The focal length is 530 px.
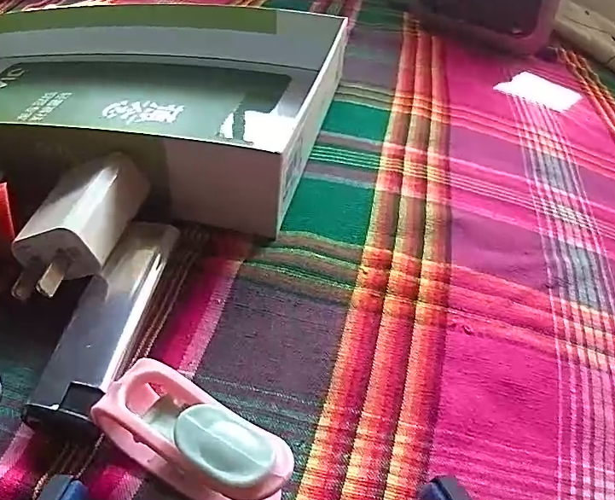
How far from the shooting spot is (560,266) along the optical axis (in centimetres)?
18.7

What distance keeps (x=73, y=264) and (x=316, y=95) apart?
108 mm

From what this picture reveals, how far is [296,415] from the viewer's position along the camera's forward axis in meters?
0.13

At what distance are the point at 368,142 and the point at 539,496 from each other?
0.548 feet

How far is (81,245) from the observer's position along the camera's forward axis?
14.3 cm

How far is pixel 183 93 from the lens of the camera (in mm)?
258

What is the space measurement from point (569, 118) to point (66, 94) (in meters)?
0.30

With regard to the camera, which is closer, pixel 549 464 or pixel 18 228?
pixel 549 464

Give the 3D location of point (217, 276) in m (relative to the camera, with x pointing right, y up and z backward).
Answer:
(-0.028, -0.008, -0.165)

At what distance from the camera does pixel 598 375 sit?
149mm

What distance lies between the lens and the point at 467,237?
192mm

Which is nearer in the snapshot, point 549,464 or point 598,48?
point 549,464

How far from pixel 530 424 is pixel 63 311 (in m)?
0.14

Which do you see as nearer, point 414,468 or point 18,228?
point 414,468

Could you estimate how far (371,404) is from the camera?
5.35 inches

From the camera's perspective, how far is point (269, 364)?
143 mm

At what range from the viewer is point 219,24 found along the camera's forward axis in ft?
0.91

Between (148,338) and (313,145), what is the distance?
0.386 feet

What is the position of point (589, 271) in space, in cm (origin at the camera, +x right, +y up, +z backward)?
(11.3, -0.4, -18.8)

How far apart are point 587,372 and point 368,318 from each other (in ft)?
0.25

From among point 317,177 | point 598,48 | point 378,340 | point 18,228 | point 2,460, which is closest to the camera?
point 2,460

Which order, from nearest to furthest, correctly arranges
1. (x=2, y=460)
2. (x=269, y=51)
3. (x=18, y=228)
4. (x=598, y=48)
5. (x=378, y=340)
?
(x=2, y=460) < (x=378, y=340) < (x=18, y=228) < (x=269, y=51) < (x=598, y=48)

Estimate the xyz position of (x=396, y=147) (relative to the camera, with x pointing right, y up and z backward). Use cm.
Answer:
(4.1, 4.8, -23.8)
